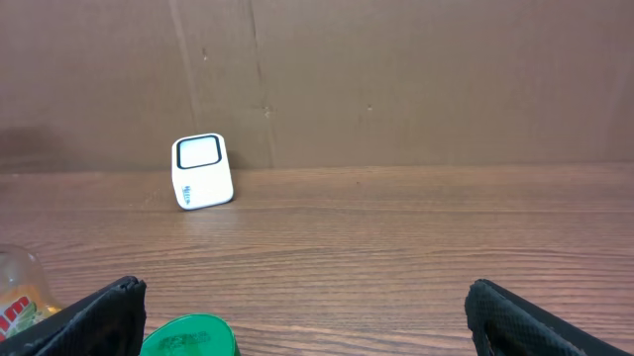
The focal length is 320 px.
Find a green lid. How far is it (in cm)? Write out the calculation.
Pixel: (196, 335)
Opposite edges: (151, 335), (233, 335)
Size in pixels = 233 − 151 = 82 px
Physical size ≈ 5.6 cm
Depth = focal length × physical size / size in pixels = 320 × 5.6 / 82 = 21.9 cm
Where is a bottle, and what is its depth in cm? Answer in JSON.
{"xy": [30, 305], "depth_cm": 22.8}
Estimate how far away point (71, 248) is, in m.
0.448
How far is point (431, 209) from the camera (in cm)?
47.4
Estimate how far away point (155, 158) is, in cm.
69.0
